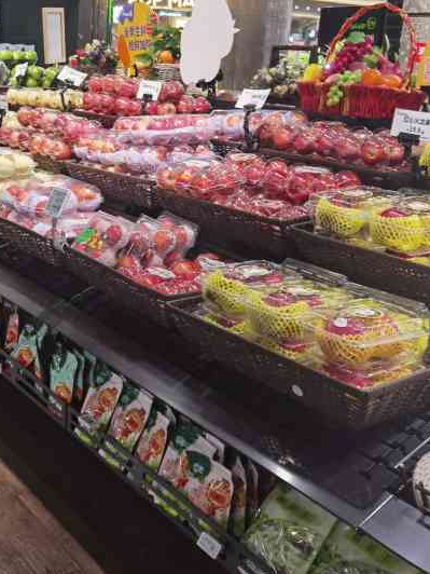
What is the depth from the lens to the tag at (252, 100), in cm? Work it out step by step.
Edges: (236, 98), (267, 98)
Actual size across the view ~ 11.3 cm
Size in the image = 267 - 236 = 31 px
Focal length ~ 780 px
Distance = focal length * actual size / size in the image = 780 * 11.3 / 31 = 284.3 cm
